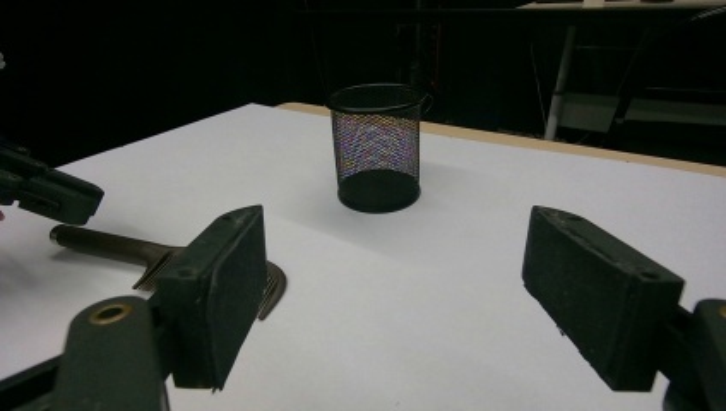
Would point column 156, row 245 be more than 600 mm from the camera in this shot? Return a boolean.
False
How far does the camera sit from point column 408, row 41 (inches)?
About 76.0 in.
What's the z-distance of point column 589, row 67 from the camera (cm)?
174.1 cm, roughly.
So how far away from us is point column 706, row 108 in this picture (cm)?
123.3 cm from the camera.
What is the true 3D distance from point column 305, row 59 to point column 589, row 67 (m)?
Around 1.323 m.
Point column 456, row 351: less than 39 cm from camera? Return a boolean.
True
